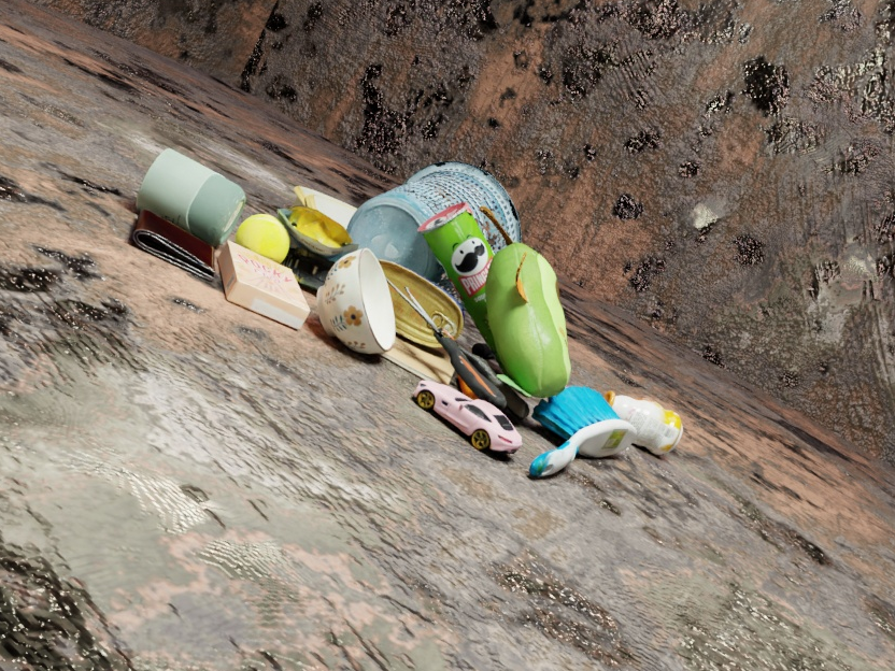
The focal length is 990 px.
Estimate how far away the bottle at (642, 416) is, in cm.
131.7
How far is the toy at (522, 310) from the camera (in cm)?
114.9
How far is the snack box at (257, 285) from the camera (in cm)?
107.4
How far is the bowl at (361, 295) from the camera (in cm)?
105.9
